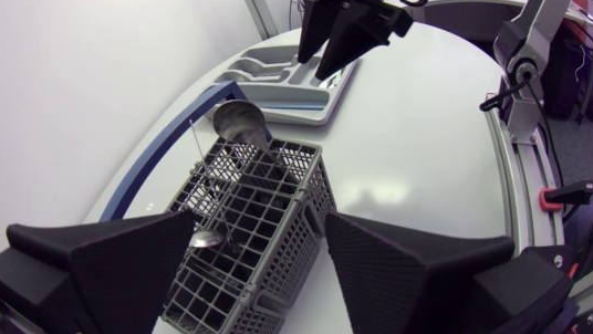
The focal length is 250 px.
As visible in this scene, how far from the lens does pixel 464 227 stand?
26.1 cm

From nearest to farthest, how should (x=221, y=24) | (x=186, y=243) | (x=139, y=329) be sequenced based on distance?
(x=139, y=329) < (x=186, y=243) < (x=221, y=24)

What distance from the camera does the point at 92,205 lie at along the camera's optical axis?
1.785 ft

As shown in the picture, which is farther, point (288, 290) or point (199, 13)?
point (199, 13)

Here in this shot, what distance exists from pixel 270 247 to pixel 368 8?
228 mm

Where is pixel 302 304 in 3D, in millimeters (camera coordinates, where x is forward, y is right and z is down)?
(267, 11, 164)

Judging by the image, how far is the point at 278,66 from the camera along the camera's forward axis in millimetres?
629

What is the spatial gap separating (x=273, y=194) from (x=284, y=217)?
0.093 feet

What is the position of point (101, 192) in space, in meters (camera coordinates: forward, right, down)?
(0.572, -0.568, 0.087)

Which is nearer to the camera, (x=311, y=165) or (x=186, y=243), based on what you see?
(x=186, y=243)

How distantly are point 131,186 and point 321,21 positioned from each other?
25.2 centimetres

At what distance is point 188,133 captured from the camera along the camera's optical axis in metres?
0.591

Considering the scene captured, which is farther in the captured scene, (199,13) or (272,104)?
(199,13)

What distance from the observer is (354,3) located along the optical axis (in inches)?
7.81

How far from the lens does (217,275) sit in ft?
0.644

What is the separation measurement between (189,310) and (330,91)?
0.422 meters

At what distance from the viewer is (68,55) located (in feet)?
1.359

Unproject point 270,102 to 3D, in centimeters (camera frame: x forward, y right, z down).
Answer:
(55.4, -5.8, -14.7)

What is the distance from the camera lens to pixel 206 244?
19.2 centimetres

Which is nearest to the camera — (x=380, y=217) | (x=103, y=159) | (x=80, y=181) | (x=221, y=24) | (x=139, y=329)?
(x=139, y=329)

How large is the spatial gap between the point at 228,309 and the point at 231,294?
0.023m

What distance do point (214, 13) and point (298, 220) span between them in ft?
3.385

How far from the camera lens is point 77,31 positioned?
421mm
